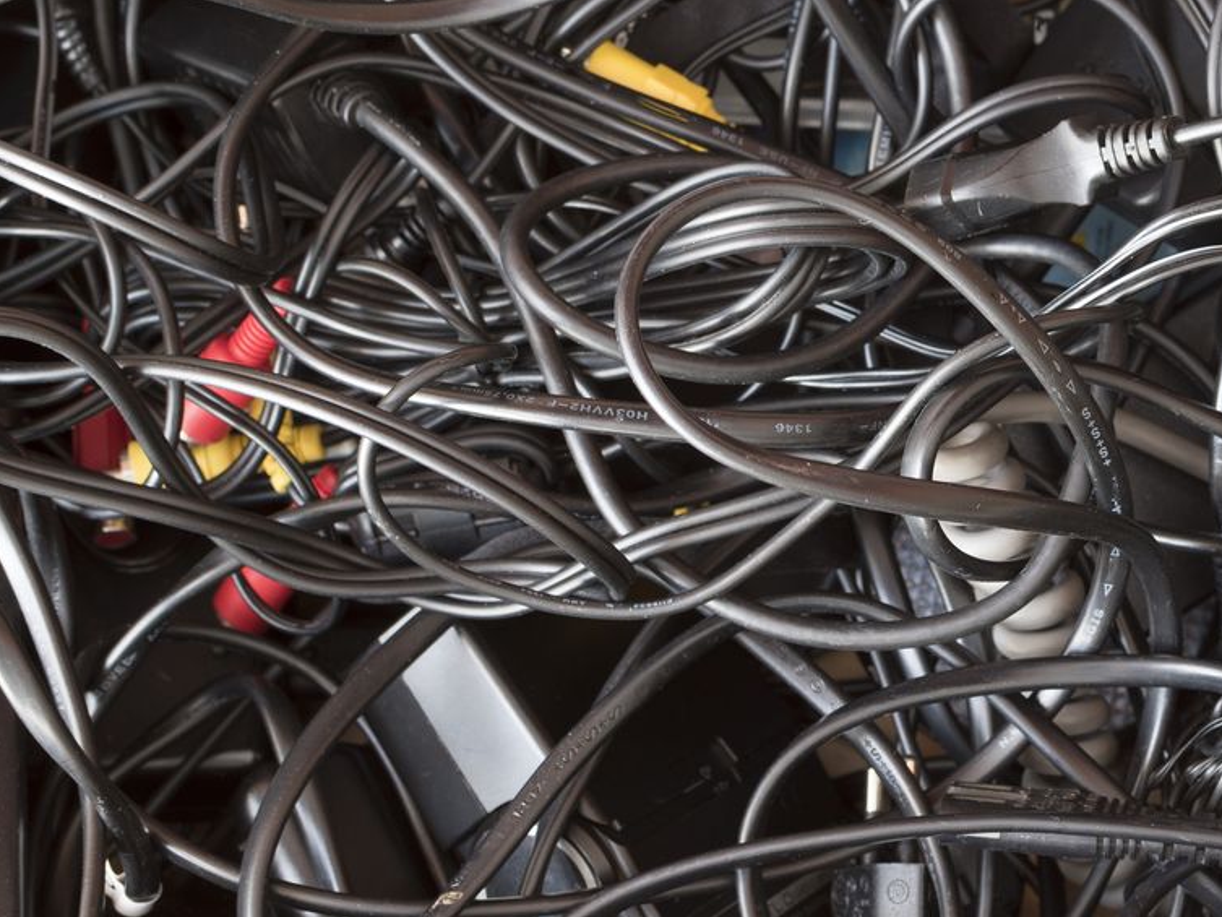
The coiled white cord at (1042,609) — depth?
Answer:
Approximately 0.471 meters.
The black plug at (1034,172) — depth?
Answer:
Approximately 0.434 meters.
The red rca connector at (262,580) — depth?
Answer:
Approximately 0.502 meters.
